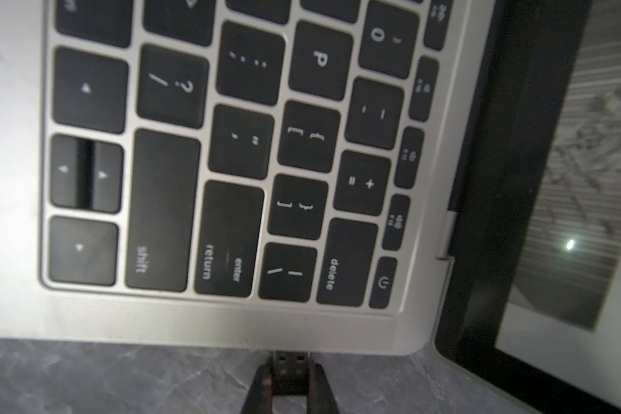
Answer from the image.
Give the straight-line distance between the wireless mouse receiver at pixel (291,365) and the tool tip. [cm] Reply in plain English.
The distance separating the wireless mouse receiver at pixel (291,365) from the fingertips is 0.8 centimetres.

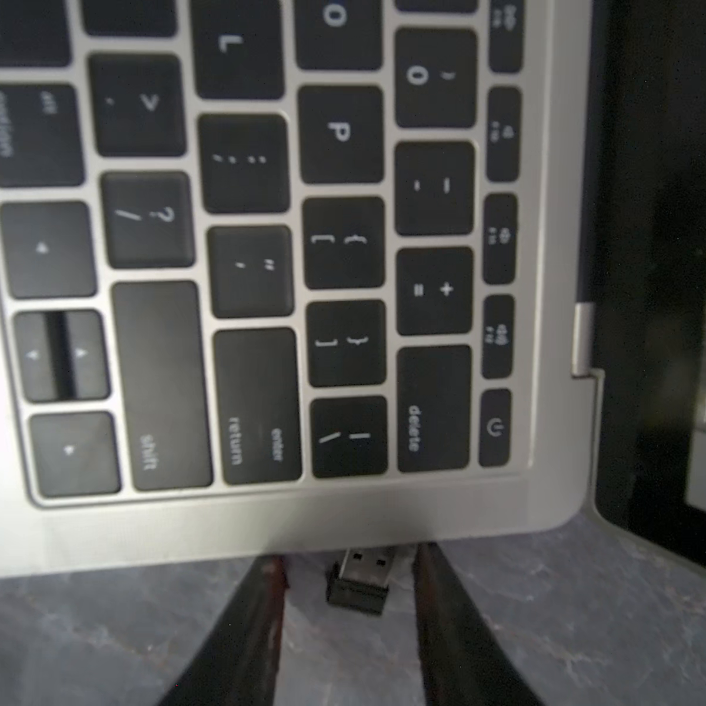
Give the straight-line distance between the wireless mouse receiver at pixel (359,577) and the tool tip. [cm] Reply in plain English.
The distance separating the wireless mouse receiver at pixel (359,577) from the fingertips is 0.5 centimetres.

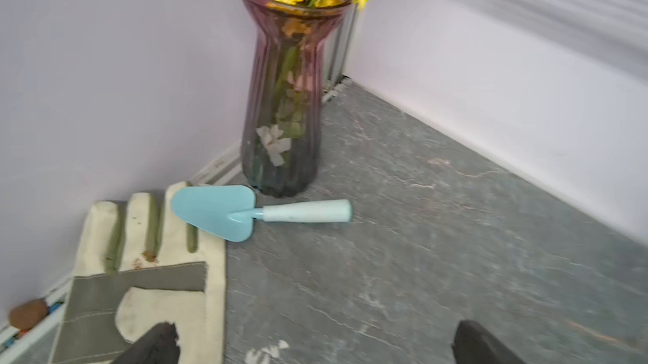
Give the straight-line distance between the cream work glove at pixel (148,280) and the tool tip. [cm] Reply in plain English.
The distance separating the cream work glove at pixel (148,280) from the fingertips is 24.3 centimetres.

